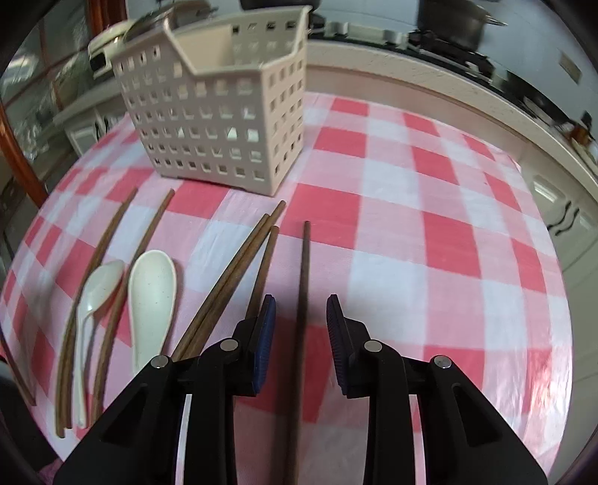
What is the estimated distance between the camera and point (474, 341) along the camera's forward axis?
11.8cm

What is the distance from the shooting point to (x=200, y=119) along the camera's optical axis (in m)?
0.134

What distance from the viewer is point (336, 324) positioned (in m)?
0.098

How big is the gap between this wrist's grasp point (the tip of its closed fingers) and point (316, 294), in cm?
1.6

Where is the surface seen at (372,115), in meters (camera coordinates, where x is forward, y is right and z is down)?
(0.284, 0.104, -0.191)

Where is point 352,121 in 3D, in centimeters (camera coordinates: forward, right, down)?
(26.8, 6.9, -16.6)

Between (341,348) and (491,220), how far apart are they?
21.7 cm

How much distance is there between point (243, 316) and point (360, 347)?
0.078 meters

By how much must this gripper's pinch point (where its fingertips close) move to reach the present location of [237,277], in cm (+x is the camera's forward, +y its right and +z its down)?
(1.5, -4.2, -1.7)

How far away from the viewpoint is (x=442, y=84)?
0.772 ft

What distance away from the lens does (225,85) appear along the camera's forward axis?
107 millimetres

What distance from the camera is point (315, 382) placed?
0.112 m

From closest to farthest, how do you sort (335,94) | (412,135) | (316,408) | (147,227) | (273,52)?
(316,408), (273,52), (147,227), (412,135), (335,94)

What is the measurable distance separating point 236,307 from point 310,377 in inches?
2.41

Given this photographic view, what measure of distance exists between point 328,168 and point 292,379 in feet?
0.585

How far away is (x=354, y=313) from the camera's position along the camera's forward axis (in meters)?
0.134

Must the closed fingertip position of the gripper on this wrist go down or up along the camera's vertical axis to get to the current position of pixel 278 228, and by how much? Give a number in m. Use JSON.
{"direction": "up", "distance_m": 0.050}

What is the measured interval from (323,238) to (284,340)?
0.075 m

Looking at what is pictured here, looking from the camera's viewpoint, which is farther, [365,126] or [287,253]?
[365,126]

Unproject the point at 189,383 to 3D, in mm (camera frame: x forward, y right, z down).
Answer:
(64, -39, 48)

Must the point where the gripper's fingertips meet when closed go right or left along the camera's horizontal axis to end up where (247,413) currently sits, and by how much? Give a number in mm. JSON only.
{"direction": "left", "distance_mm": 30}

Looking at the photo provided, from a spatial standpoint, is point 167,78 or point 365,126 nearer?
point 167,78

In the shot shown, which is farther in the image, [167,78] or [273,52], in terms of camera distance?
[273,52]

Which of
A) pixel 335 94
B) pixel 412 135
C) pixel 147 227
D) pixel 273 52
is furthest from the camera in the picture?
pixel 335 94

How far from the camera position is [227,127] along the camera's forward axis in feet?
0.446

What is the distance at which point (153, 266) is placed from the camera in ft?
0.429

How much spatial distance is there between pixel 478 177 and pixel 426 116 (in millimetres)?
157
